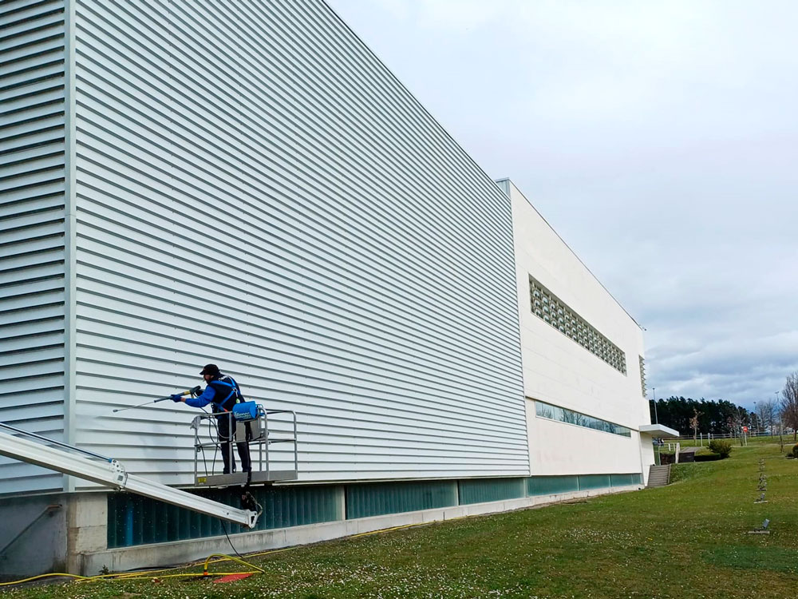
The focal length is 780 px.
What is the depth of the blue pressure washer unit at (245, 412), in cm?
1057.8
